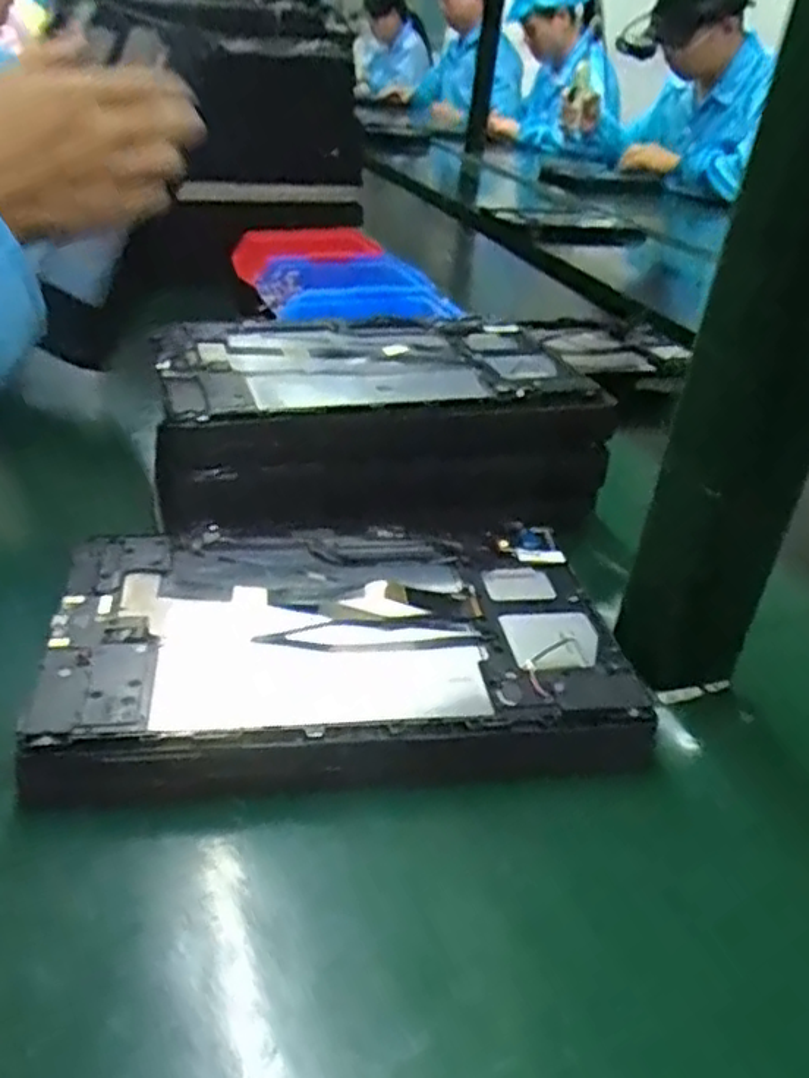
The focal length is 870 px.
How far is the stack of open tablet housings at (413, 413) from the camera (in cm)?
51.7
